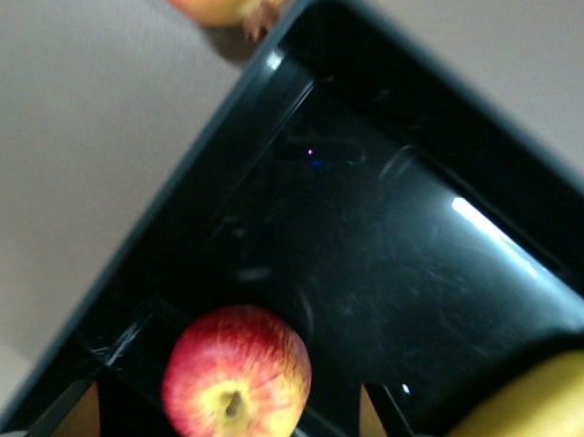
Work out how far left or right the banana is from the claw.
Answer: right by 15.2 centimetres
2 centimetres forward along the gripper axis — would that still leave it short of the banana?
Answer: yep
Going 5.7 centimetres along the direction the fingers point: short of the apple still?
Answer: nope
